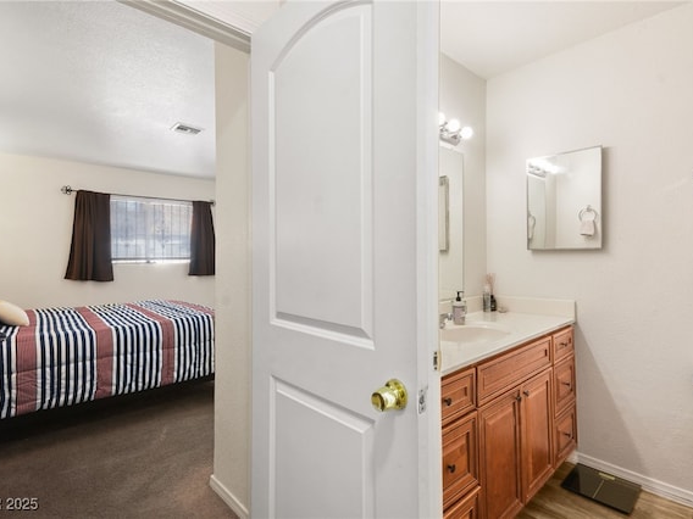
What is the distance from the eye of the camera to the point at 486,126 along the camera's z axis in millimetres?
2661

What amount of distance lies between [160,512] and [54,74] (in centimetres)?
281

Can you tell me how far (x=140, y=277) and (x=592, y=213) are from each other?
550cm

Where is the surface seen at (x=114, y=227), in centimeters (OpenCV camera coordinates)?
(-316, -44, 532)

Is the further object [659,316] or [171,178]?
[171,178]

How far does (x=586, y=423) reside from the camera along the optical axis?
223 cm

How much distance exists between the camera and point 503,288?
2.59 meters

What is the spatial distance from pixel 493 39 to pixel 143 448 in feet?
11.0

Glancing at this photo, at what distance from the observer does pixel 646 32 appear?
1.99 metres

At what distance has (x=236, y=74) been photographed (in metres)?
1.85

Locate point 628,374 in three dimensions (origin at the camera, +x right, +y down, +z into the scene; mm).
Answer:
(1577, 642, 2073)

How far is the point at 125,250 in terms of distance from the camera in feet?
17.8

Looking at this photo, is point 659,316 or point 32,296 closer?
point 659,316

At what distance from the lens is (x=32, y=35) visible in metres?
2.20

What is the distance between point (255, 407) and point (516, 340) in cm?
112

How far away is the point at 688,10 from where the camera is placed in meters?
1.86

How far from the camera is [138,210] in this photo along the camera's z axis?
5.54m

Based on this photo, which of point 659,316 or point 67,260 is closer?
point 659,316

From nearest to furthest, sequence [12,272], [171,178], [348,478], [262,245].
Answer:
[348,478] < [262,245] < [12,272] < [171,178]

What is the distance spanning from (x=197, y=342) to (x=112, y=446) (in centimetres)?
101

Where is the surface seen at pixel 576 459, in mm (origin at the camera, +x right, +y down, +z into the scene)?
(1384, 1205, 2244)

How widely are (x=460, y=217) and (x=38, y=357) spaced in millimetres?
3018

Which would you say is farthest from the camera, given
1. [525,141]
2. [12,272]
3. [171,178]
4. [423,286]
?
[171,178]
